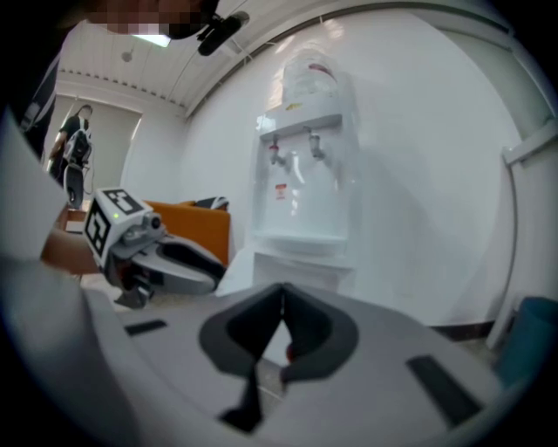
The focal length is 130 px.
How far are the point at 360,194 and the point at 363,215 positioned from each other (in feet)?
0.910

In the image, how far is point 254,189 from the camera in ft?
1.195

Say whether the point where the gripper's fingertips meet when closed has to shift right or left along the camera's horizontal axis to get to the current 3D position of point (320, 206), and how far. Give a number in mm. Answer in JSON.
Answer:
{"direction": "right", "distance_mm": 99}

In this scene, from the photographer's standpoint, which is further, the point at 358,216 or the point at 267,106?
the point at 267,106

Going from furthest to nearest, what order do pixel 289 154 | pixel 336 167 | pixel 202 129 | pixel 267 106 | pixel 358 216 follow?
pixel 202 129, pixel 267 106, pixel 289 154, pixel 336 167, pixel 358 216

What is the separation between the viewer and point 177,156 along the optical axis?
2.158 meters

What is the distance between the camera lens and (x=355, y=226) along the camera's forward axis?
235mm

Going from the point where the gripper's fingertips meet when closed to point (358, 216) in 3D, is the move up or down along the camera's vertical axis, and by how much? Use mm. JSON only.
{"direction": "up", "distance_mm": 63}

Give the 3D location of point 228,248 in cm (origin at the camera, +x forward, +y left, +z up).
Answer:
(93.9, 38.8, -20.1)

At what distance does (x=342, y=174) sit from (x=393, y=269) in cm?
40.9

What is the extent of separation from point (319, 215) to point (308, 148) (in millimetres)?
179

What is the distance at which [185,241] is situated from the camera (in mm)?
184

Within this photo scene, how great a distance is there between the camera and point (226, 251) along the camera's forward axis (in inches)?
36.43

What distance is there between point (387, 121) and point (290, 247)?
2.136ft

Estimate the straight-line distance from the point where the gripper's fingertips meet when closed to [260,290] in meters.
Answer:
0.015

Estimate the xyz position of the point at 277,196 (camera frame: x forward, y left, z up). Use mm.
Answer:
(357, 8, 67)

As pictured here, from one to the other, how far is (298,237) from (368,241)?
0.349 meters

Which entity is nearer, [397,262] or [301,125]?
[301,125]

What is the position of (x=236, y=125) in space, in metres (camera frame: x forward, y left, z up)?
(1.019, 0.403, 0.880)

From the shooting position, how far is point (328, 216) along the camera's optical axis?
0.285 meters

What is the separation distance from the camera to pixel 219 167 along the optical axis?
3.657ft

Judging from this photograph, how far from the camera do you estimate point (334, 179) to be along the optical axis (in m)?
0.282

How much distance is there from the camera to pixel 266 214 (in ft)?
1.217

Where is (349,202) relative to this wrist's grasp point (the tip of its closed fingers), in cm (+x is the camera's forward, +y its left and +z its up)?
(13.7, -14.3, 9.1)

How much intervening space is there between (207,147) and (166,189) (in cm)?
149.1

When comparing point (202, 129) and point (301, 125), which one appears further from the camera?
point (202, 129)

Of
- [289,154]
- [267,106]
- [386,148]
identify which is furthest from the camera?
[267,106]
